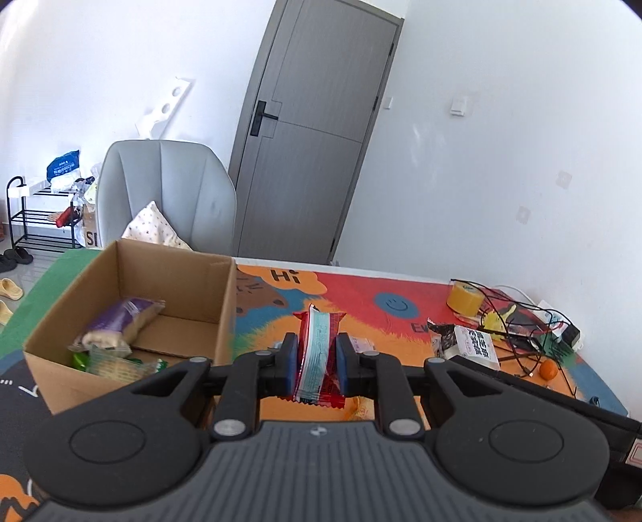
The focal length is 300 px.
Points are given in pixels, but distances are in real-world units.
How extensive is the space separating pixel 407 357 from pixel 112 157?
2.791 feet

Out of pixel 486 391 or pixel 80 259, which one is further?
pixel 80 259

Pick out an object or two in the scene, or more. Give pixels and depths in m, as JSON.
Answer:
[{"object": "grey chair", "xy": [169, 189], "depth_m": 0.822}, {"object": "colourful mat", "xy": [381, 297], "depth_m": 0.572}, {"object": "open cardboard box", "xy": [193, 281], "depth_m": 0.329}, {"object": "yellow tape roll", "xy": [466, 299], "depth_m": 0.584}, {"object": "purple-wrapped snack", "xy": [116, 321], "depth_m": 0.234}, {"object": "orange fruit", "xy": [548, 370], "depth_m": 0.425}]

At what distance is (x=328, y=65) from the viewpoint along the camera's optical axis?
1585 millimetres

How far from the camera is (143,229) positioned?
725 millimetres

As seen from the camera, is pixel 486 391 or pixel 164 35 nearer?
pixel 486 391

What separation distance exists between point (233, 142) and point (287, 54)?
0.659 meters

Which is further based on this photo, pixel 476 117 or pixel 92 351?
pixel 476 117

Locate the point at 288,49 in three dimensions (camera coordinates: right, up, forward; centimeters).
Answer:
(-17.6, 135.1, 147.1)

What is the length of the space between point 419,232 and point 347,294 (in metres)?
0.946

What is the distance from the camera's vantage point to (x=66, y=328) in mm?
187

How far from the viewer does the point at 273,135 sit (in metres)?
1.729

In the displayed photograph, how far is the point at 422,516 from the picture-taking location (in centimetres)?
3.4

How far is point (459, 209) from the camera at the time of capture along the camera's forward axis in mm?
1121

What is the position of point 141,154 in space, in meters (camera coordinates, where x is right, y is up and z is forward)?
(-0.520, 0.338, 0.724)

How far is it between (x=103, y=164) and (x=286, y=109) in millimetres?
1325

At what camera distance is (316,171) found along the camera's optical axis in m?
1.927

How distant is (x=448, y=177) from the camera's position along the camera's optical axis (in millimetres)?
1190
